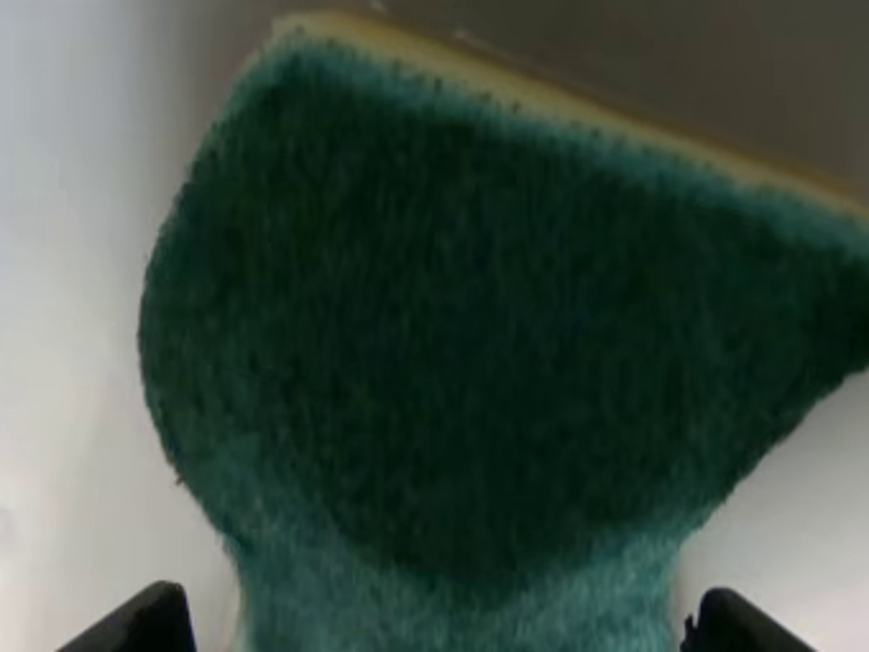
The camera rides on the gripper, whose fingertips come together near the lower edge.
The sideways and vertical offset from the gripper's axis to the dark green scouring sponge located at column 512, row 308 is 1 cm right and 4 cm up.
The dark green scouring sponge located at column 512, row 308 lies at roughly 7 cm from the camera.
